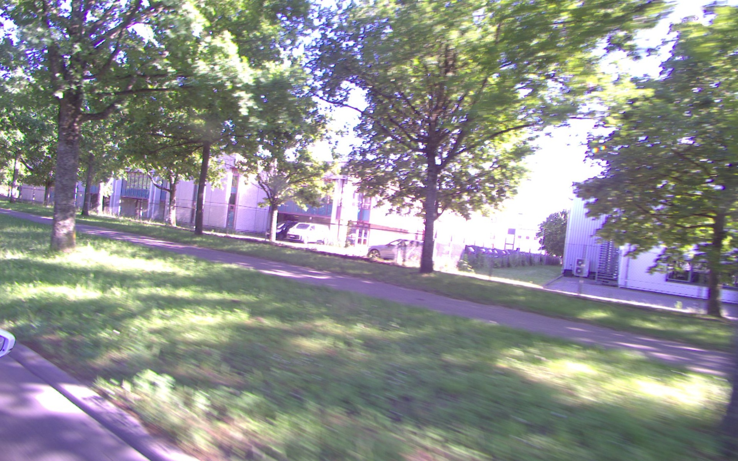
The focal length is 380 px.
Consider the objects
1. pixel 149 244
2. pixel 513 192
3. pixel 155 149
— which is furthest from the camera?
pixel 155 149

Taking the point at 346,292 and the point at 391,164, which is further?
the point at 391,164

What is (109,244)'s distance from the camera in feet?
38.3

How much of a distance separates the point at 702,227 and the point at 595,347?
988 centimetres

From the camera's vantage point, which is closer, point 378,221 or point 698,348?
point 698,348

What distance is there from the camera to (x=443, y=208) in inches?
688

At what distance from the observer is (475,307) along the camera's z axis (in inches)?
340

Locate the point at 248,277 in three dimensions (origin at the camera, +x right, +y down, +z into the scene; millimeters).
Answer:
(-2716, 796, 8455)

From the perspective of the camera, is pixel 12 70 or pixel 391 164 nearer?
pixel 12 70

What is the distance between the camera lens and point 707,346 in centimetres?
711

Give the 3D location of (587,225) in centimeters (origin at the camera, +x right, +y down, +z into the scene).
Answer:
(2021, -140, 3539)

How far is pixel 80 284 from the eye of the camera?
243 inches

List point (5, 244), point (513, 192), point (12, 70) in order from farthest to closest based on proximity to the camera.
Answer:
point (513, 192)
point (5, 244)
point (12, 70)

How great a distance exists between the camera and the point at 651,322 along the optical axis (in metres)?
8.64

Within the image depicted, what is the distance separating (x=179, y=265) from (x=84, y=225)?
13954mm

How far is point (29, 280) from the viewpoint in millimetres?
6097

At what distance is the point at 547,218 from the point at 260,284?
6984 centimetres

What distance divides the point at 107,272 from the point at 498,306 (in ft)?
27.8

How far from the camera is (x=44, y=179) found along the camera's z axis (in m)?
33.6

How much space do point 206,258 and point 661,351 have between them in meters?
11.2

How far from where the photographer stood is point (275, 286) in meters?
7.96

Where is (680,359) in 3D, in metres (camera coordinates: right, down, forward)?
(4.82, 1.79, 5.91)

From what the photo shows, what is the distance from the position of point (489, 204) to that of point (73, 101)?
53.1ft
